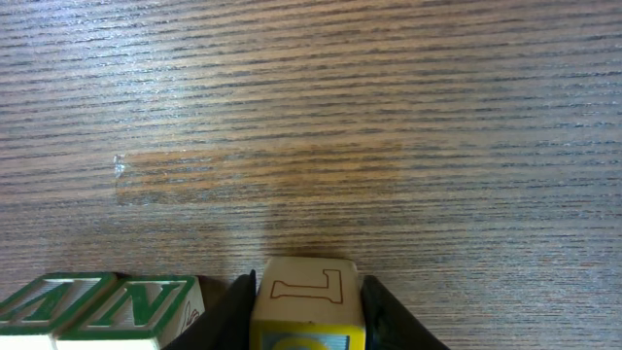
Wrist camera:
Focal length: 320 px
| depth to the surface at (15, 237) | 11.1 cm |
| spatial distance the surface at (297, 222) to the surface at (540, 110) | 7.8 cm |
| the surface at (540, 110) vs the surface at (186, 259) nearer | The surface at (540, 110) |
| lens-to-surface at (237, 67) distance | 9.0 cm |
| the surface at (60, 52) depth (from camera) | 9.2 cm |
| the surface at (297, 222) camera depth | 10.2 cm |
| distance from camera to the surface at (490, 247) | 10.1 cm |
